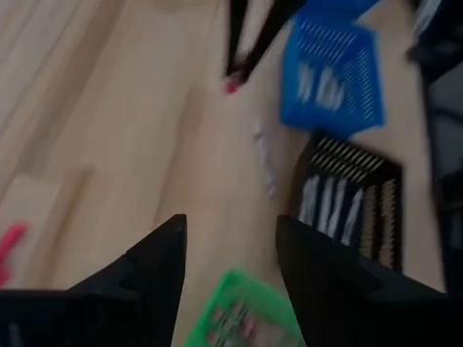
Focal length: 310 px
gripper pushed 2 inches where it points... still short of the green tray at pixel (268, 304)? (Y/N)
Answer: Y
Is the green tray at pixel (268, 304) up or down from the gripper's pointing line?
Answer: down
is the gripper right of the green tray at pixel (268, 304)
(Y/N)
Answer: N
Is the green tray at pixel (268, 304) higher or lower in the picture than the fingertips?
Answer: lower
